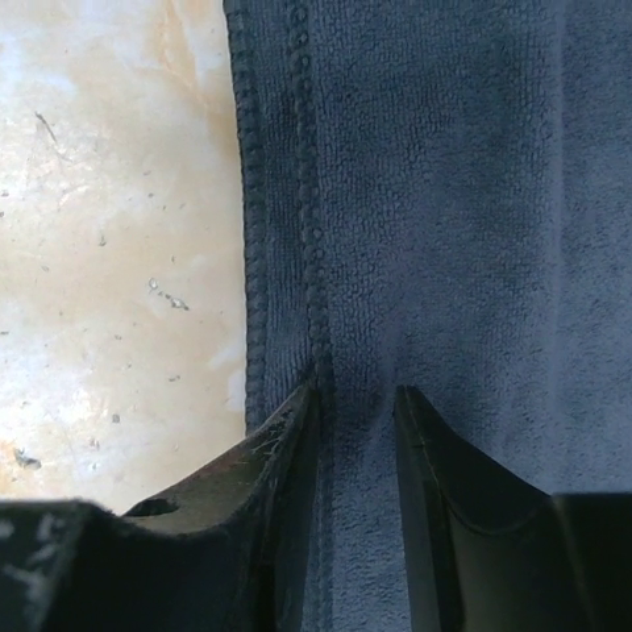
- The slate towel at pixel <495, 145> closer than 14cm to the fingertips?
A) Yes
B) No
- A)
